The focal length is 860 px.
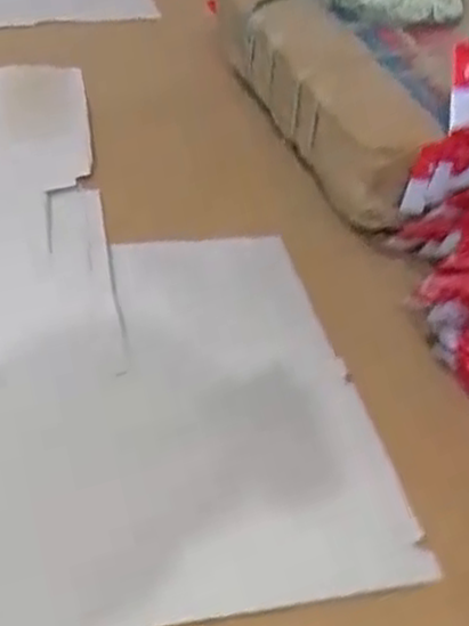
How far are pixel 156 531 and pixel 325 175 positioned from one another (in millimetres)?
436

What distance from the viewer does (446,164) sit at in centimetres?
77.6

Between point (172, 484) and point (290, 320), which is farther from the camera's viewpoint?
point (290, 320)

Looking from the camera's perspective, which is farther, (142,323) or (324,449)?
(142,323)

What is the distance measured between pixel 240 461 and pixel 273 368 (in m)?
0.094

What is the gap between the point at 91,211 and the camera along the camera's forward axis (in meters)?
0.937

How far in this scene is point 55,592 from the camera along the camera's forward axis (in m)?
0.667

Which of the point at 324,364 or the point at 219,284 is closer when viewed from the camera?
the point at 324,364

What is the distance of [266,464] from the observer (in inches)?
27.66

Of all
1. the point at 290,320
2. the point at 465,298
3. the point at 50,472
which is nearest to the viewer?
the point at 465,298

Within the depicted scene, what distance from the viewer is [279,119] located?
1.050 m

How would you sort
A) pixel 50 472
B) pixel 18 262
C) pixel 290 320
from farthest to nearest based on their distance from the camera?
1. pixel 18 262
2. pixel 290 320
3. pixel 50 472

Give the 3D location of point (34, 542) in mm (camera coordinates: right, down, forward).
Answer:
(-158, 182, 679)

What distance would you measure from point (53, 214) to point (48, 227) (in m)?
0.017

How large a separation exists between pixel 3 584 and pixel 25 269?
0.355m

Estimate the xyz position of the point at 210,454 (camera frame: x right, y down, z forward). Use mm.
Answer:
(-20, 118, 710)

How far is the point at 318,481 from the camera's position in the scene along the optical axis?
2.254 ft

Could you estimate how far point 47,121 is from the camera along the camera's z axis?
3.576 ft

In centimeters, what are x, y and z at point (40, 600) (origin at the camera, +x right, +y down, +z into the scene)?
(-15.0, 22.3, 66.2)

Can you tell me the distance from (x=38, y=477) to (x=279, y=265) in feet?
1.012

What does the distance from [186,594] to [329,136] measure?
1.594 ft

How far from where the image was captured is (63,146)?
3.388ft

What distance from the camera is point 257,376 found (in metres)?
0.756
